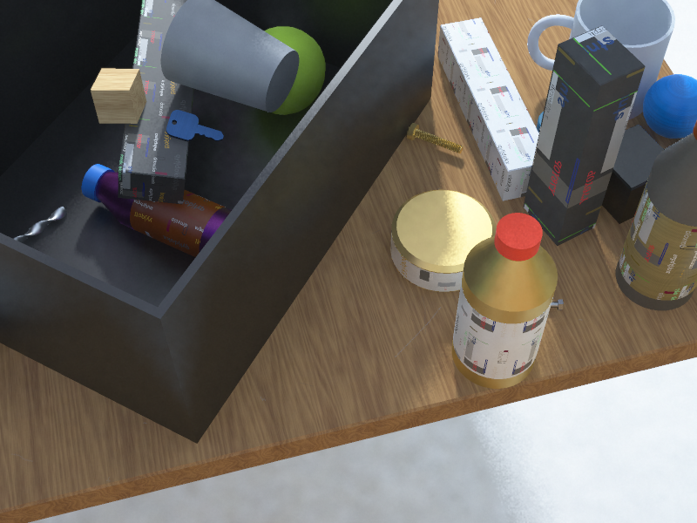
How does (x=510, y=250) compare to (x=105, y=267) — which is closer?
(x=510, y=250)

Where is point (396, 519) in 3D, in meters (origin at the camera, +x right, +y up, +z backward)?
(0.077, -0.409, -1.587)

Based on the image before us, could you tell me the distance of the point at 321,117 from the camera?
70.8 centimetres

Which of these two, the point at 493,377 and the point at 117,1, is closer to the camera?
the point at 493,377

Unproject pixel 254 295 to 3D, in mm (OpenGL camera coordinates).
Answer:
(-68, -24, -725)

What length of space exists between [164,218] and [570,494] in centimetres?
103.4

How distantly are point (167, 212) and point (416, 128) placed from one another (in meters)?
0.24

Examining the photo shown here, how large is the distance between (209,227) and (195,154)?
12.9 cm

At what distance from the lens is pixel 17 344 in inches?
30.29

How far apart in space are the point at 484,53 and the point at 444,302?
254mm

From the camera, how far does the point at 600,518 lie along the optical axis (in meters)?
1.59

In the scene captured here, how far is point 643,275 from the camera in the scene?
77.7 cm

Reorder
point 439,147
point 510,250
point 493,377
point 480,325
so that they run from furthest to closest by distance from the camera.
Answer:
1. point 439,147
2. point 493,377
3. point 480,325
4. point 510,250

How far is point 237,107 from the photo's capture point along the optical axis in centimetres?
93.2

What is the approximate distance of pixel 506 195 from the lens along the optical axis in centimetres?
86.3

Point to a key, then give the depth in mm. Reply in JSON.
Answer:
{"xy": [189, 127], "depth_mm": 791}

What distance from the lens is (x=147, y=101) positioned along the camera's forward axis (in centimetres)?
80.4

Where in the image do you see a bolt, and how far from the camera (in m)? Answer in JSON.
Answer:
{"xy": [432, 139], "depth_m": 0.898}

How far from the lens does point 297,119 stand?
922 mm
